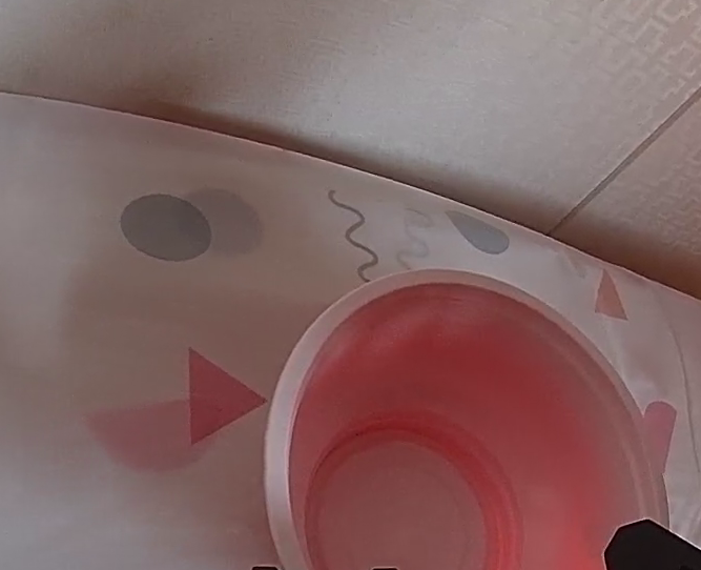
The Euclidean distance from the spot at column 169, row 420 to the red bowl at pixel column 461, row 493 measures 9.2 centimeters.
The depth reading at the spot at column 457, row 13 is 24.2 centimeters.
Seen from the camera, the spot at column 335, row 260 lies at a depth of 23.4 centimeters.
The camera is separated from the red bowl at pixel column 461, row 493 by 19.1 centimeters.
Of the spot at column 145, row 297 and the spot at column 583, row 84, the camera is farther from the spot at column 583, row 84.
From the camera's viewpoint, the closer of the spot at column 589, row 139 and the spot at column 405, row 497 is the spot at column 405, row 497.
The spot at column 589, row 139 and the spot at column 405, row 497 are 21.9 centimeters apart.
